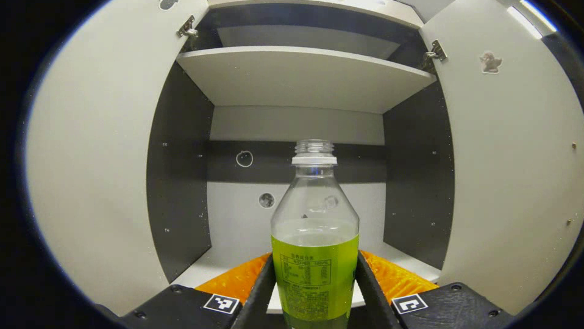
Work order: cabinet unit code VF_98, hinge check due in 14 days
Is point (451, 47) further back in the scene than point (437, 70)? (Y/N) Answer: N
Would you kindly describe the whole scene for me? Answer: A gripper with dark fingers and orange parts is holding a clear bottle with a green label. Behind it is an open cabinet with white doors, dark side panels and a shelf near the top. The cabinet's lower compartment looks empty.
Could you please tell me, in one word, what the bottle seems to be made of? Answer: Plastic
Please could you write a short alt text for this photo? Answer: A gripper holds a clear, green-labelled bottle in front of an open, empty-looking cabinet.
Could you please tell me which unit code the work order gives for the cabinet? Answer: Unit code VF_98
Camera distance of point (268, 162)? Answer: approx. 17.9 in
